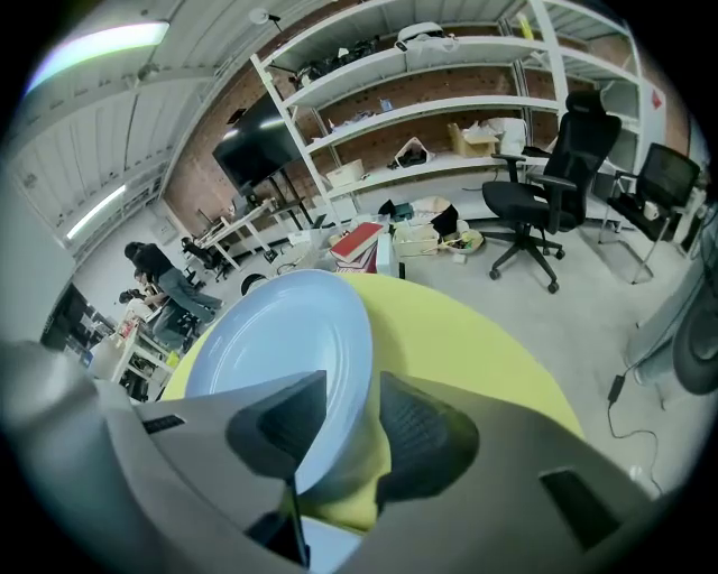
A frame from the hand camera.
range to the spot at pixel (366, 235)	0.84 meters.
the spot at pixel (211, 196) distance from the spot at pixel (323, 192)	2.74 meters.
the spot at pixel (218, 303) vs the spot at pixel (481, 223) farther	The spot at pixel (218, 303).
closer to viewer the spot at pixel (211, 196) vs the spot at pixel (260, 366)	The spot at pixel (260, 366).
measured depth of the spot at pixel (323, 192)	1.36 meters.
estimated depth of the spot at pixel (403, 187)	1.67 meters.
